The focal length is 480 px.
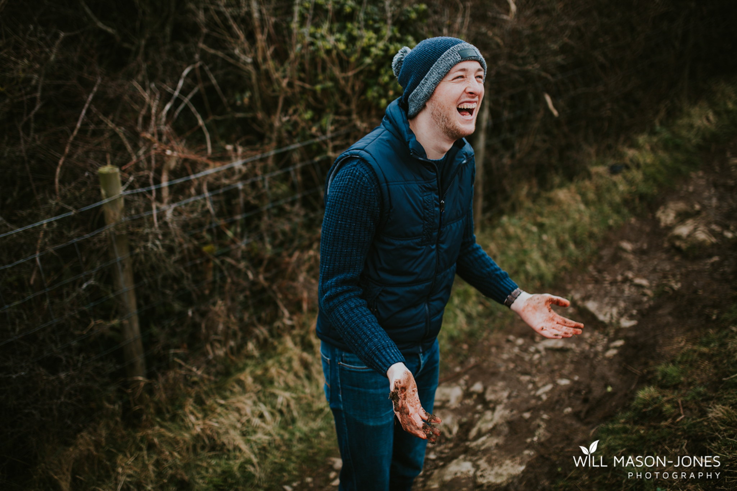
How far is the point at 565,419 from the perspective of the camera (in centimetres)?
289

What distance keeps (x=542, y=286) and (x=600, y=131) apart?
2306mm

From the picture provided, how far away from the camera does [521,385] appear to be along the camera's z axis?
3.29 metres

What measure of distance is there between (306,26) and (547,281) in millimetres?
2920

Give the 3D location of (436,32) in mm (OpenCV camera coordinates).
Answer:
(583, -1830, 4164)

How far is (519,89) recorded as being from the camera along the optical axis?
15.5ft

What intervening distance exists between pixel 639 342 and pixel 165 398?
318 cm

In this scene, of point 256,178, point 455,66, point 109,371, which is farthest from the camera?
point 256,178

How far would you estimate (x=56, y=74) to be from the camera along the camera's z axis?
145 inches

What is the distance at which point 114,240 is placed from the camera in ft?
9.59

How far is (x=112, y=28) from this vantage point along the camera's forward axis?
433 cm

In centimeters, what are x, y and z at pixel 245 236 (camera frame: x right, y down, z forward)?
(-91, -7, 359)

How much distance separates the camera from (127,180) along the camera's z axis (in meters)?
3.31

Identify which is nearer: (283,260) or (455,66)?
(455,66)

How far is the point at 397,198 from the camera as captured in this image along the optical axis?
1.65 m

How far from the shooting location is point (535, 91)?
195 inches

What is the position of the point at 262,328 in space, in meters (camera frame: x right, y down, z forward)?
(-0.79, 0.62, 3.60)

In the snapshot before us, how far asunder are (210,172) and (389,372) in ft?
7.37

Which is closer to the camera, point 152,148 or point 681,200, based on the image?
point 152,148

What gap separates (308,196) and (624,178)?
3236 millimetres

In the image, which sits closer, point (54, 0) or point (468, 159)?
point (468, 159)

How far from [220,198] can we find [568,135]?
12.2ft

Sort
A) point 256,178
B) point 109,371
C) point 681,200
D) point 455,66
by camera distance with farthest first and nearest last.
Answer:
point 681,200, point 256,178, point 109,371, point 455,66
